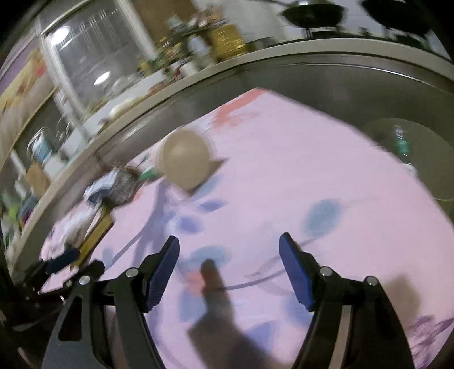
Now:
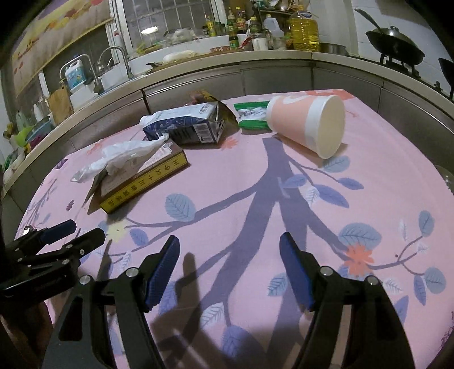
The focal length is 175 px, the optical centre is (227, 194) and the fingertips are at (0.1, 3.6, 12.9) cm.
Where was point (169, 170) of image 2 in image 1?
[101, 231]
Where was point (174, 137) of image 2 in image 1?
[105, 203]
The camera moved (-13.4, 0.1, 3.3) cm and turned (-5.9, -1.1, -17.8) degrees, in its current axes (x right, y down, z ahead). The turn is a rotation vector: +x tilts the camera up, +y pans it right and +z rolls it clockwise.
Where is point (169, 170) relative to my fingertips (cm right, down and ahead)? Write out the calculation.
Same point in image 1: (101, 231)
Lens distortion: too large to triangulate
Estimated depth ≈ 19.6 cm
Right of the camera ≈ -6.9 cm
Down from the camera ≈ -2.8 cm
Offset = (right, down, depth) - fingertips = (-6.9, -2.8, 19.6) - (0.1, 3.6, 12.9) = (-7.0, -6.4, 6.7) cm
If I closed now, would that point be between the fingertips? no
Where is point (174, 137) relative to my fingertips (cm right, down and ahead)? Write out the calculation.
Same point in image 1: (105, 203)
Lens distortion: too large to triangulate
Estimated depth ≈ 23.1 cm
Right of the camera ≈ -7.6 cm
Down from the camera ≈ -8.0 cm
Offset = (right, down, depth) - fingertips = (-7.6, -8.0, 23.1) - (0.1, 3.6, 12.9) = (-7.7, -11.6, 10.2) cm
If I closed now, would that point be between the fingertips? no
